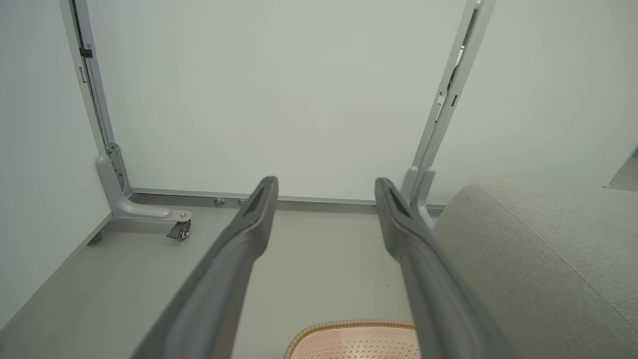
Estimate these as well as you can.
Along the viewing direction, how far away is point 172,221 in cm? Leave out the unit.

70.5

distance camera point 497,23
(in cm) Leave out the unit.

67.0

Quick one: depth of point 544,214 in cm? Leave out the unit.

48.1

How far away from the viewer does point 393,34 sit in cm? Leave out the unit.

65.7

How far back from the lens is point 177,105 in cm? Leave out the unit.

67.6

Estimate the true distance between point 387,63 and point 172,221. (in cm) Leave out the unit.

77.1

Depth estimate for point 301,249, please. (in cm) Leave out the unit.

76.5

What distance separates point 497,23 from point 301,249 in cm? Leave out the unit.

87.4

